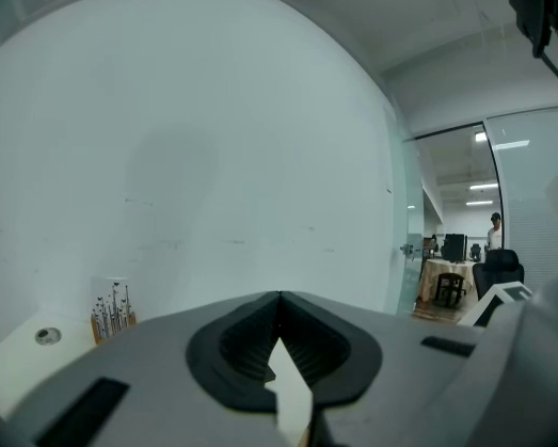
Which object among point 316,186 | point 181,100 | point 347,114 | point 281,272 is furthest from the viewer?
point 347,114

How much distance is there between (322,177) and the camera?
0.57m

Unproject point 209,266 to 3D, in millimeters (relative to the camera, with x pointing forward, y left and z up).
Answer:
(367, 167, -105)

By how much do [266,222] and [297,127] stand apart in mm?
346

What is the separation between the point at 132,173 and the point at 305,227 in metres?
0.49

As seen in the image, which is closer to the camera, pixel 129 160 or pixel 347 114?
pixel 129 160

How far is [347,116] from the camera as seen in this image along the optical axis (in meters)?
0.67

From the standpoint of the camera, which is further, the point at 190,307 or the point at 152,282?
the point at 190,307

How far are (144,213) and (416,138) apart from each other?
2.13 m

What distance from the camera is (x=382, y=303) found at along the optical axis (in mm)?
917

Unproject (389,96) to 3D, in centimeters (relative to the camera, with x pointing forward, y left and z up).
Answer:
(110.9, -107.4, 120.4)

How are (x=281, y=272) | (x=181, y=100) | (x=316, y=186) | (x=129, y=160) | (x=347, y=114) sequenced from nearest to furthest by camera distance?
1. (x=129, y=160)
2. (x=181, y=100)
3. (x=281, y=272)
4. (x=316, y=186)
5. (x=347, y=114)

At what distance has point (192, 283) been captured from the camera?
1.128ft

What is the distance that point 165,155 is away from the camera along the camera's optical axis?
0.30m

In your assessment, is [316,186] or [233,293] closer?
[233,293]

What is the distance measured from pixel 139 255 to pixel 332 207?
1.998ft

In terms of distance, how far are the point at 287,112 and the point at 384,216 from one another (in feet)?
2.59

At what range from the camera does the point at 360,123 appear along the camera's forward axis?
0.73 m

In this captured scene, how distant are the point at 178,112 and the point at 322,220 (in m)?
0.55

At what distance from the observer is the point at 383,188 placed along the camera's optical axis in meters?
0.86

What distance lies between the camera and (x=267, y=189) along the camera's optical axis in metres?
0.45

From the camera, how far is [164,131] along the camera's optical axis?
294 millimetres

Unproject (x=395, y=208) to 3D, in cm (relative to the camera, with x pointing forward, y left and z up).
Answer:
(96.1, -79.3, 9.5)
